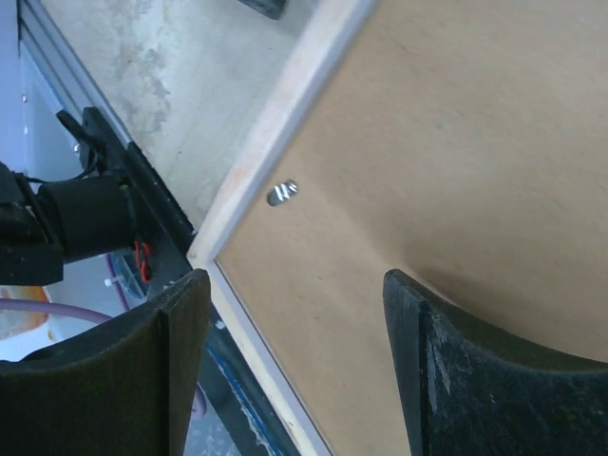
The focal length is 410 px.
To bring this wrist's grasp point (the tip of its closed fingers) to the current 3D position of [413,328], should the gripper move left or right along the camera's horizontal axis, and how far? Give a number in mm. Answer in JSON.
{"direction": "right", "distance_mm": 32}

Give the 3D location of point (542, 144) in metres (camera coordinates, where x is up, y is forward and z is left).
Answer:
(0.025, 0.125, -0.072)

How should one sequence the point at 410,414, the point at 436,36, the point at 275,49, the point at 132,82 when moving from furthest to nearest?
the point at 132,82, the point at 275,49, the point at 436,36, the point at 410,414

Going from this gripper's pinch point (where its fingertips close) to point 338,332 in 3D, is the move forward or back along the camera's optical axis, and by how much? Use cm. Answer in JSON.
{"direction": "forward", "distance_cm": 5.1}

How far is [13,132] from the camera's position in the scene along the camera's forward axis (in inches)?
21.34

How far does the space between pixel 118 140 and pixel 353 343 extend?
0.271 meters

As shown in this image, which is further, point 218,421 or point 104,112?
point 104,112

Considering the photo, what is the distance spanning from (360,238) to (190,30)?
16.7cm

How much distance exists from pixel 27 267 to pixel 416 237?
25.2 cm

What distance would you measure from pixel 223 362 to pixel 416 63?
24.5 centimetres

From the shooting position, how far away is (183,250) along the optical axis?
0.301 meters

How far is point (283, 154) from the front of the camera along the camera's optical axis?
19.6 cm

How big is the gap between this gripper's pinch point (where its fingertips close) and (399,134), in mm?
65

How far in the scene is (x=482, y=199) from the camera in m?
0.141

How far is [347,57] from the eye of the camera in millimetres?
160

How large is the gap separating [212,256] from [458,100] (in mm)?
171

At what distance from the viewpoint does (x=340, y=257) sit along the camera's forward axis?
189mm

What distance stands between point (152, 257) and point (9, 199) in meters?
0.108

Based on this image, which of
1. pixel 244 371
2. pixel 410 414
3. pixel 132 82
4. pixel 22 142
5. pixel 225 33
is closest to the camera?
pixel 410 414

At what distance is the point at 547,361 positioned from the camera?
0.219 feet

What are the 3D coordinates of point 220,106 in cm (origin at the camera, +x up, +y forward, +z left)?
(7.1, 24.2, 4.9)

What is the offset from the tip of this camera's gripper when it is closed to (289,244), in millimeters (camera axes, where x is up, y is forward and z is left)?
(9, 62, 5)

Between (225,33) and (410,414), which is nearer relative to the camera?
(410,414)

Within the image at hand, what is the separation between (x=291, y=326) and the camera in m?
0.225

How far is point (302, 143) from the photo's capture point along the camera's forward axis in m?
0.188

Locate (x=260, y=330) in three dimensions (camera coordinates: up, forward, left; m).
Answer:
(-0.061, 0.247, 0.026)

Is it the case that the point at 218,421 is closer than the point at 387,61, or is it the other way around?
the point at 387,61
